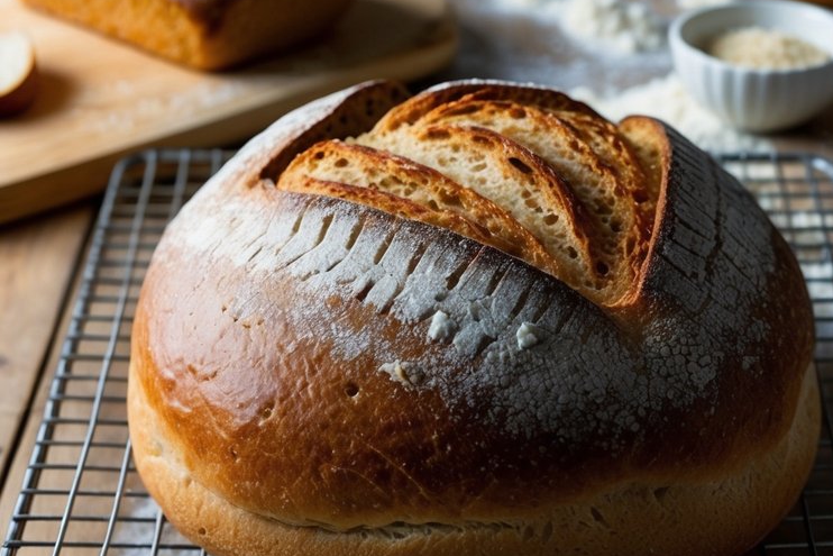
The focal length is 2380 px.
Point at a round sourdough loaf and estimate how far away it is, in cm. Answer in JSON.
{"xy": [473, 359], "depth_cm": 80.8}
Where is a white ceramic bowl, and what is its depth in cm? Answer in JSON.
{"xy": [760, 85], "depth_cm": 114.3}
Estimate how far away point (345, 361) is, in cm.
81.6
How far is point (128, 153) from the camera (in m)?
1.118
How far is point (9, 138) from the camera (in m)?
1.121
